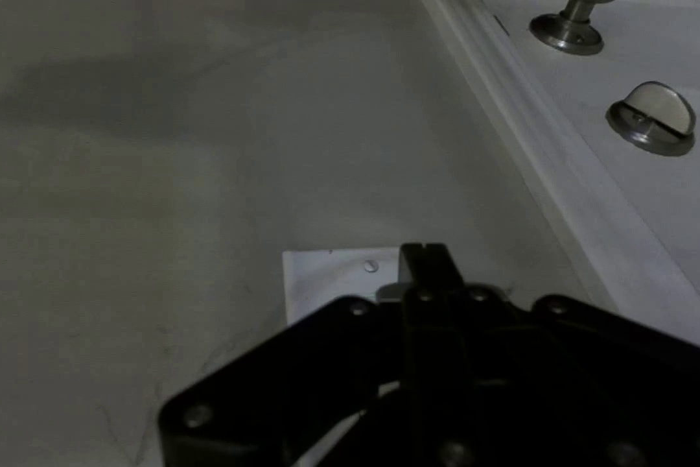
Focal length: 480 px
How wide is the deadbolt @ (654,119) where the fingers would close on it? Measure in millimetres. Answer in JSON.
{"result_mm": 58}
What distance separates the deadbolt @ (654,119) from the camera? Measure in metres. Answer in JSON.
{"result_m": 0.347}
